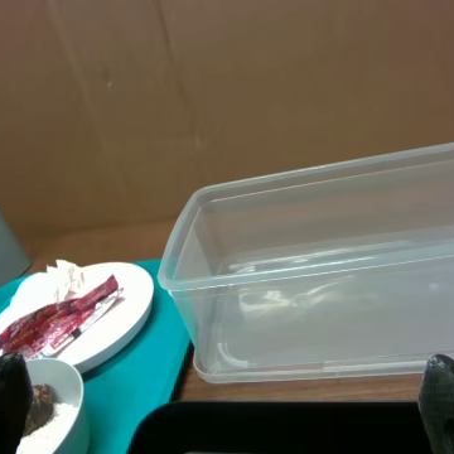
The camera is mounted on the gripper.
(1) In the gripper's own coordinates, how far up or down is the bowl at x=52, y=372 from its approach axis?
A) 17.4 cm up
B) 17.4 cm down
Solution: B)
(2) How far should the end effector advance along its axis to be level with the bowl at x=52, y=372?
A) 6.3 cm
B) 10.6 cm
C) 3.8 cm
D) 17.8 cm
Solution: D)
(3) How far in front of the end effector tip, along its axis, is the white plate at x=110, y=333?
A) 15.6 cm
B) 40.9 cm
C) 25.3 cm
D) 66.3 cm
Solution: C)
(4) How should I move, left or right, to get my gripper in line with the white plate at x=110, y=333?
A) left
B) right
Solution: A)
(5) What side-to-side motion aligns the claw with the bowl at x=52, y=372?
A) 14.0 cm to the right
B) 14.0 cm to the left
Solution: B)
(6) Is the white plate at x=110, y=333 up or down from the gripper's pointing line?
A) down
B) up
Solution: A)
